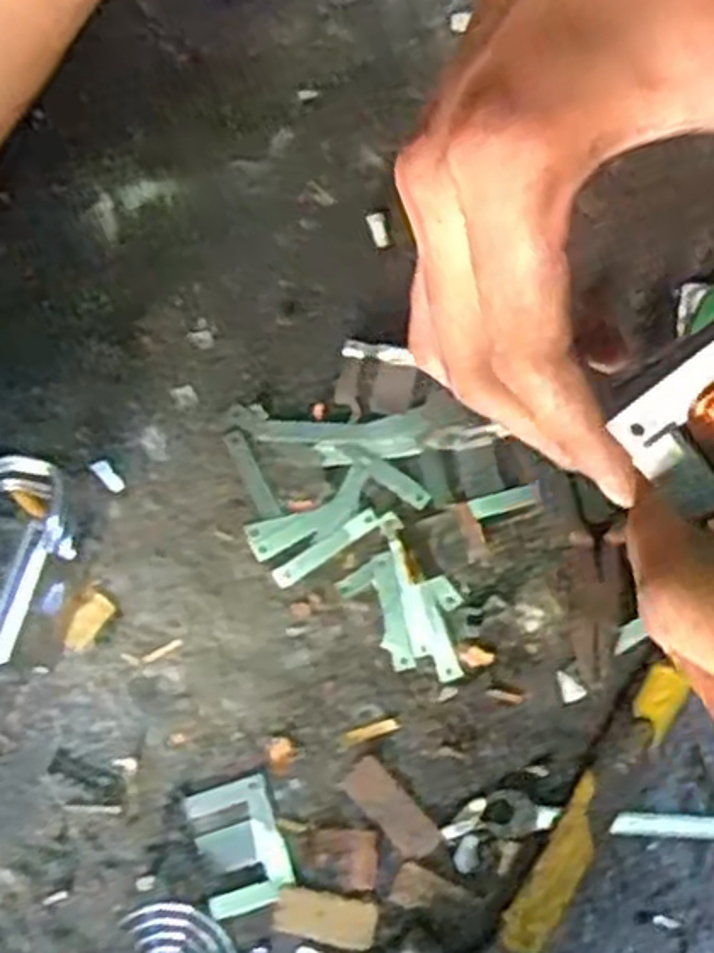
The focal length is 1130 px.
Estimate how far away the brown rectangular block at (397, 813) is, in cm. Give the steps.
Edge pixels: (351, 766), (433, 854)
True size ≈ 6.4 cm
Size in the image = sqrt((433 - 351)^2 + (854 - 766)^2) = 120 px
Distance from the camera = focal length * true size / size in the image = 1130 * 6.4 / 120 = 60.3 cm
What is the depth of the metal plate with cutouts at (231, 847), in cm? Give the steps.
Edge pixels: (218, 784), (258, 910)
True size ≈ 7.0 cm
Size in the image = sqrt((258 - 218)^2 + (910 - 784)^2) = 132 px
Distance from the camera = focal length * true size / size in the image = 1130 * 7.0 / 132 = 59.9 cm
